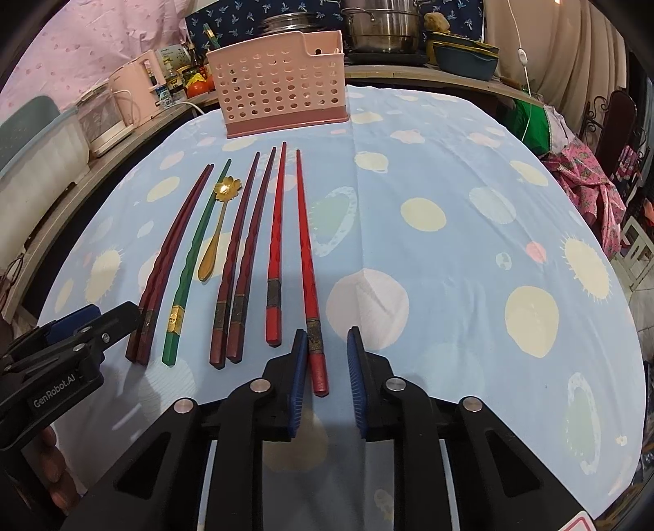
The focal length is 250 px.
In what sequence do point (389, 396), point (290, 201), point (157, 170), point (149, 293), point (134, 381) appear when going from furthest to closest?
1. point (157, 170)
2. point (290, 201)
3. point (149, 293)
4. point (134, 381)
5. point (389, 396)

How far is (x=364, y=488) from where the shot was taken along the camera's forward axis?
0.08 meters

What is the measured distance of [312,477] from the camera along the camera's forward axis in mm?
86

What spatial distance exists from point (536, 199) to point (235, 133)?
1.293 ft

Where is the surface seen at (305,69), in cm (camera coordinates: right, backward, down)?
(-3.0, -24.8, -26.7)

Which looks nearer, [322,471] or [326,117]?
[322,471]

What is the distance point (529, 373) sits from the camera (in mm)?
98

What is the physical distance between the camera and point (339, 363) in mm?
119

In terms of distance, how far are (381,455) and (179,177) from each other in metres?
0.35

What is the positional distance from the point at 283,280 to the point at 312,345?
4.7 cm

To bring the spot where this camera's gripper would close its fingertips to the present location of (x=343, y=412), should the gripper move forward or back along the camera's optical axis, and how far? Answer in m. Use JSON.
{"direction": "back", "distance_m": 0.025}

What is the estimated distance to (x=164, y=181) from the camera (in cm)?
26.8

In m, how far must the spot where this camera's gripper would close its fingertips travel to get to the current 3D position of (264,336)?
0.04

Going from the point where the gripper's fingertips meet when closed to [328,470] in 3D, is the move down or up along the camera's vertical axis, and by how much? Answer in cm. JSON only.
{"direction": "down", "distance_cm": 5.0}

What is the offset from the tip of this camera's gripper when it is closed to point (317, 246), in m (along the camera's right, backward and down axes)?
(-0.009, -0.037, -0.055)

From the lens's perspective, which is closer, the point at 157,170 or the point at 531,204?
the point at 531,204

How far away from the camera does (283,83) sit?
261 millimetres

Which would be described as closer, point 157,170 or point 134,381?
point 134,381

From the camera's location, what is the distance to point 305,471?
0.289ft

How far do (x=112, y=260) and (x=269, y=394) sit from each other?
242 millimetres

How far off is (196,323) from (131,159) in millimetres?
516

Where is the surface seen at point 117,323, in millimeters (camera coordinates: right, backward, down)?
(-124, -108, 28)

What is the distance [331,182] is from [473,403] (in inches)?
7.67

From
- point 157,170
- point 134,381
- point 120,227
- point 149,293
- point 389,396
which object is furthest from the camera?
point 157,170

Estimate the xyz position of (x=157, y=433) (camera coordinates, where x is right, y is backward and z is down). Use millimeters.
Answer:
(-49, -49, 45)

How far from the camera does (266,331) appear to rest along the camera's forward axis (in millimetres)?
130

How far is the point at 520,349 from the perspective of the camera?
0.11 m
